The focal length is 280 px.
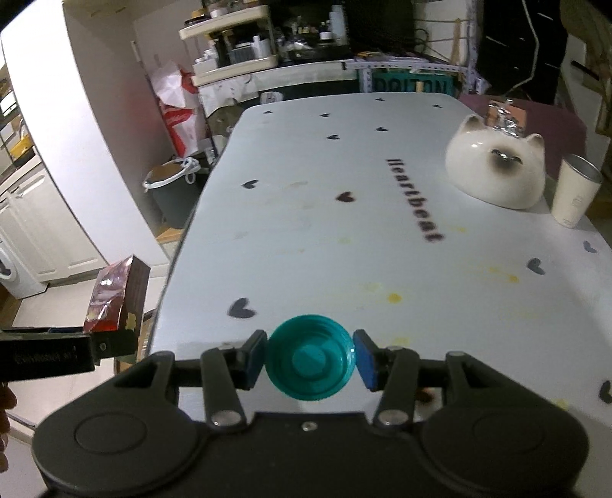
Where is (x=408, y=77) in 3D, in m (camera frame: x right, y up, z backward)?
(0.340, 0.669, -0.812)

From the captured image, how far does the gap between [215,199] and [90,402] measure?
44.0 cm

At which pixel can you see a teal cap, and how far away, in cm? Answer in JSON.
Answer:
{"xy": [309, 358], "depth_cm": 13.5}

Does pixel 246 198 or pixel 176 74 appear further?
pixel 176 74

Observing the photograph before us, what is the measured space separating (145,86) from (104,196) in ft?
2.00

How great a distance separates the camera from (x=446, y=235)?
336 mm

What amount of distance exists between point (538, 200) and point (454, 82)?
76.3 cm

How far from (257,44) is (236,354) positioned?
1.06 m

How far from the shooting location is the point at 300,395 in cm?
12.7

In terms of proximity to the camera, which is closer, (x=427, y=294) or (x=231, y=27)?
(x=427, y=294)

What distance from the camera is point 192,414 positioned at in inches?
8.35

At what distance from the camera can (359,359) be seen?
121 millimetres

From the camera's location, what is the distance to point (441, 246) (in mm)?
323

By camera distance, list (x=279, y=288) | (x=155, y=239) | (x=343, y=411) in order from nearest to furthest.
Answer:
(x=343, y=411) < (x=279, y=288) < (x=155, y=239)

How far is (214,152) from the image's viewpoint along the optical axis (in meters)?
1.06

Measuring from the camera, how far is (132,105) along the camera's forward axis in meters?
0.97

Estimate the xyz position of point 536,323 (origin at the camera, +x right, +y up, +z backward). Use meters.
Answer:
(0.242, -0.062, -0.234)

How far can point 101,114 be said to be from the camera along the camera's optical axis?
77.9 cm
